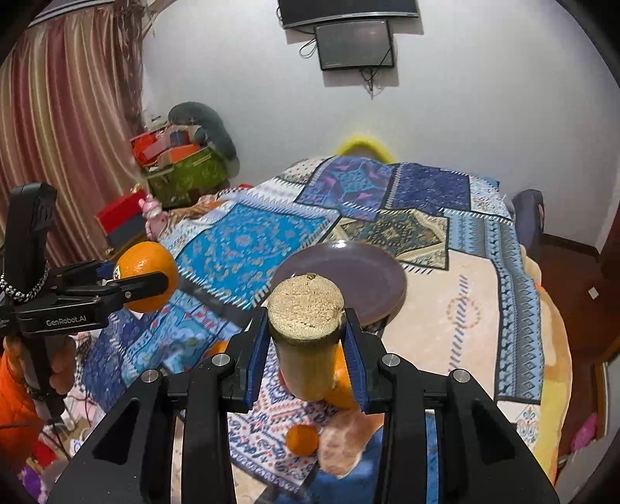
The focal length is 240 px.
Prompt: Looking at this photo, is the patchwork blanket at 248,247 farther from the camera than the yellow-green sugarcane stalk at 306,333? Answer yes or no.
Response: Yes

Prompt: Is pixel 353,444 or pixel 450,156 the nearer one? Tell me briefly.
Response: Pixel 353,444, I think.

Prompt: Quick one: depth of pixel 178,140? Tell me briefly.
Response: The camera is 128.5 cm from pixel 178,140.

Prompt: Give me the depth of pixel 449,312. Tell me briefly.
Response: 27.3 cm.

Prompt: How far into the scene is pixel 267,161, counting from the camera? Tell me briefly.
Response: Somewhere near 154.1 cm.

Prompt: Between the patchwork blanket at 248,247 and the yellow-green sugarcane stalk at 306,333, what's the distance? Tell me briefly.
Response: That's roughly 35.9 cm.

